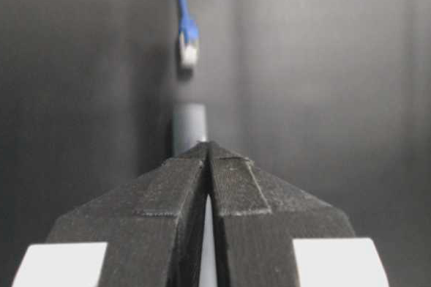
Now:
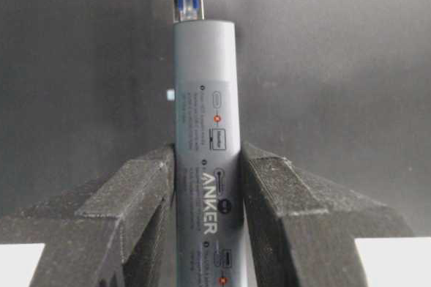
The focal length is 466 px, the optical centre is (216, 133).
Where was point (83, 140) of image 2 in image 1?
[114, 130]
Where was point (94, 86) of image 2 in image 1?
[127, 91]
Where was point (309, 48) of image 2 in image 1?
[295, 71]
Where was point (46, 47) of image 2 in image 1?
[91, 61]
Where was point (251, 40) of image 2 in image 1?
[250, 63]
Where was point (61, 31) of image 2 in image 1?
[104, 50]
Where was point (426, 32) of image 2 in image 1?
[385, 62]
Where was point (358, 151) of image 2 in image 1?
[339, 149]
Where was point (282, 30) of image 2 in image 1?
[274, 57]
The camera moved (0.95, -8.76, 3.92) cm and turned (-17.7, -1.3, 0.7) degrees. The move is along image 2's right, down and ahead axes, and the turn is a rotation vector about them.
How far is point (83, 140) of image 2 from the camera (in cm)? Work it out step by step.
Same point in image 1: (114, 130)
Lens distortion: small
With the camera's turn undone = (114, 130) rotated by (17.7, 1.3, -0.7) degrees = (119, -17)
Shift in y = -17 - 140 = -157 px
Pixels from centre = -17 - 133 = -150 px
Depth = (focal length × move down - pixels from centre × move ahead) / shift = (466 × (-8.76) - (-150) × 3.92) / (-157) = (-4082.16 - (-588)) / (-157) = -3494.16 / (-157) = 22.3 cm
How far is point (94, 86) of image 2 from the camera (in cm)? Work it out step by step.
Same point in image 1: (127, 91)
Lens distortion: small
With the camera's turn undone = (127, 91) rotated by (17.7, 1.3, -0.7) degrees = (130, -62)
Shift in y = -62 - 86 = -148 px
Pixels from centre = -62 - 133 = -195 px
Depth = (focal length × move down - pixels from centre × move ahead) / shift = (466 × (-8.76) - (-195) × 3.92) / (-148) = (-4082.16 - (-764.4)) / (-148) = -3317.76 / (-148) = 22.4 cm
